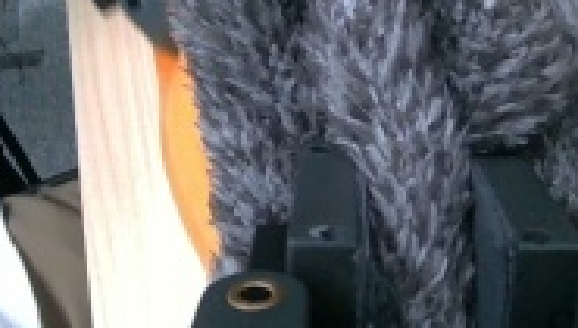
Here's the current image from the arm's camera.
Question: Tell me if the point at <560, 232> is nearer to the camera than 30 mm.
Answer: No

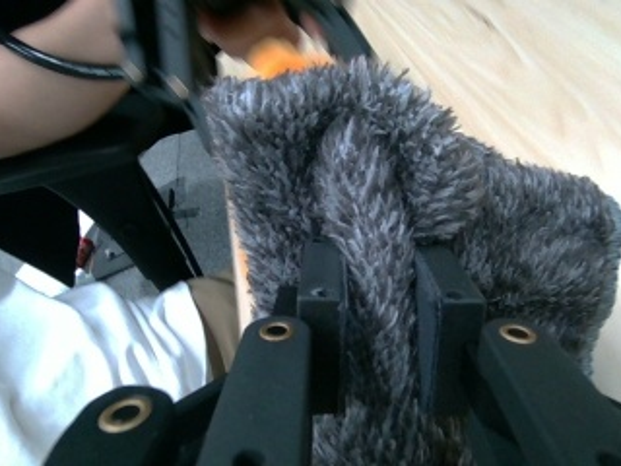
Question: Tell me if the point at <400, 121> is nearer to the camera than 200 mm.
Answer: Yes

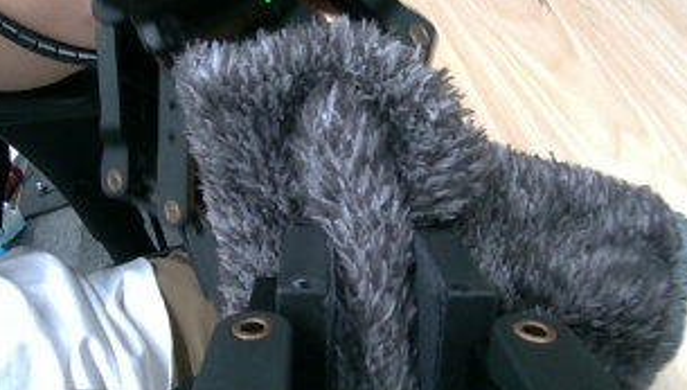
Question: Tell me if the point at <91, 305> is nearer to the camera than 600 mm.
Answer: Yes

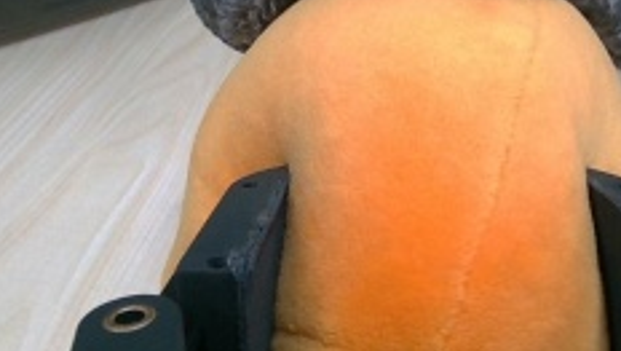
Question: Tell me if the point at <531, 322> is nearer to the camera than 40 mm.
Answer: No

